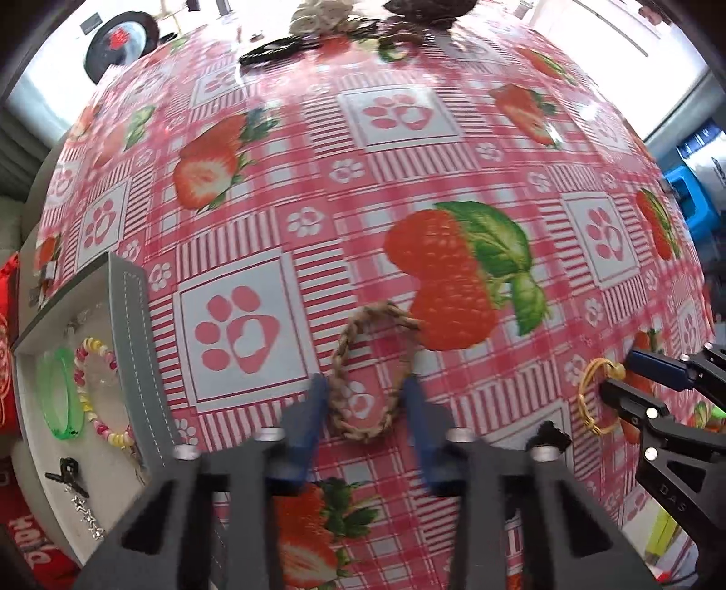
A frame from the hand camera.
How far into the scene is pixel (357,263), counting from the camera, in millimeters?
It's 139 mm away.
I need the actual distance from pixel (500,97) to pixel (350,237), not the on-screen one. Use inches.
About 7.7 in, straight-line.
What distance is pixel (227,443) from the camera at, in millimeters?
121 mm or so.
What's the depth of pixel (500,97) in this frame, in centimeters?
Pixel (500,97) sits about 17.0 cm away.
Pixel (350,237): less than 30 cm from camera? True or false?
True.
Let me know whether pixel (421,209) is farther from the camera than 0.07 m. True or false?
True.
